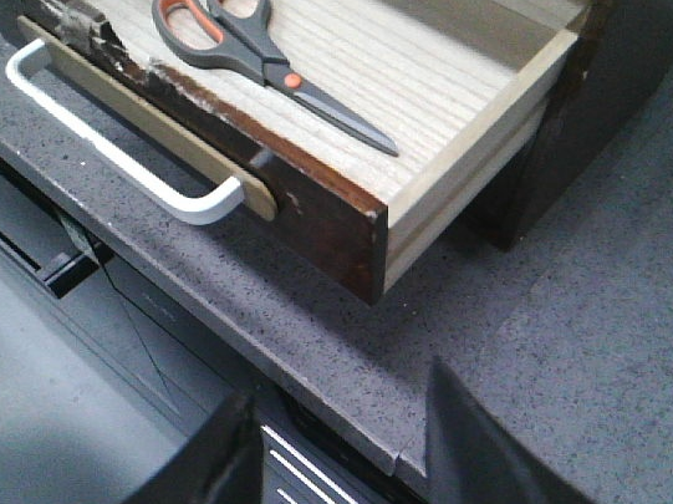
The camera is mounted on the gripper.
In the camera's view, would moving the gripper a little to the right bring it sideways nearer to the white handle near (204,209)? -> no
Compared with the scissors near (245,50), does the white handle near (204,209) have more room between it and the photo's bottom edge? -> no
For someone facing the lens head-on, which arm, right or left, could reach the white handle near (204,209) without crossing their body? -> right
